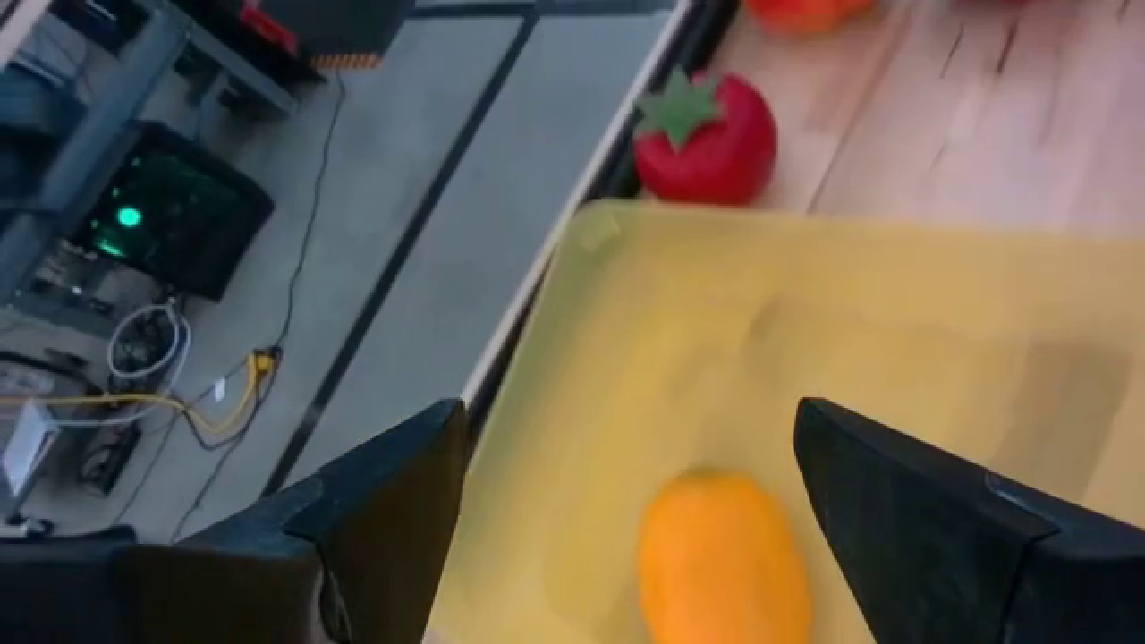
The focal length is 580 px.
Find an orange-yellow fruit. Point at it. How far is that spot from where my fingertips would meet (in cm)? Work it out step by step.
Where the fingertips would meet: pixel (632, 429), depth ≈ 11.0 cm
Orange-yellow fruit: pixel (727, 555), depth ≈ 19.3 cm
Ahead = object depth − fingertip depth = 19.3 − 11.0 = 8.3 cm
Right of the fingertips ≈ 4.0 cm
Down from the fingertips ≈ 5.7 cm
Straight-line distance = √(ahead² + right² + down²) = √(8.3² + 4.0² + 5.7²) = 10.8 cm
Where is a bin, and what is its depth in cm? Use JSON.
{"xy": [931, 340], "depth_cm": 23.2}
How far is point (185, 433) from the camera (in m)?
2.024
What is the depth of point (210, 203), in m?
2.163
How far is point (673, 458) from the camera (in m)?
0.267
